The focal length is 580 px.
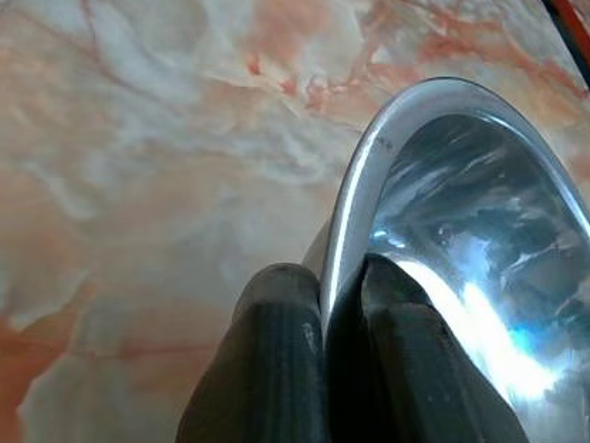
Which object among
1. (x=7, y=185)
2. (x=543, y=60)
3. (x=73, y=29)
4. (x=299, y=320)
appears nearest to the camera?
(x=299, y=320)

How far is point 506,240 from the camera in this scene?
0.196 meters

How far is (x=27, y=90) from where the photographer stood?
0.223m

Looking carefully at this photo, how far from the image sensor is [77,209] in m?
0.204

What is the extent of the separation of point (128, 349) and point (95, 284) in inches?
0.99

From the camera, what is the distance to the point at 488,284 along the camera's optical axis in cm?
20.0

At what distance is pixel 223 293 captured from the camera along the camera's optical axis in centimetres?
21.8

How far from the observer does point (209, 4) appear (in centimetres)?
32.7

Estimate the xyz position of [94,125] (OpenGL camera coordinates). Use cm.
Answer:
(-8.0, 3.8, -23.1)

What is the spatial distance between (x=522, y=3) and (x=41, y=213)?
2.257 ft

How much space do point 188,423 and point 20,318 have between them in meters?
0.127

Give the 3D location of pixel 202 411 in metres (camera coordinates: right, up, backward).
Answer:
(-0.011, -0.022, -0.065)

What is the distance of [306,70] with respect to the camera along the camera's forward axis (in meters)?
0.345

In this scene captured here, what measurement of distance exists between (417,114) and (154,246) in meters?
0.124

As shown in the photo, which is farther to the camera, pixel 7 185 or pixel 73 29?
pixel 73 29

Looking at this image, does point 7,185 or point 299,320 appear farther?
point 7,185

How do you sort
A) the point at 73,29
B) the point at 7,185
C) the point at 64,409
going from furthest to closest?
the point at 73,29, the point at 7,185, the point at 64,409

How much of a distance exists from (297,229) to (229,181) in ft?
0.122

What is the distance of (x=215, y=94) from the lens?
285mm

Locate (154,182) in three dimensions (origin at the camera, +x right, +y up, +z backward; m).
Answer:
(-0.056, 0.015, -0.232)

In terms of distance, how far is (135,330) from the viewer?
0.623ft

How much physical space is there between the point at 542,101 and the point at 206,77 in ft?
1.270

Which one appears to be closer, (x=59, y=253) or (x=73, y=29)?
(x=59, y=253)
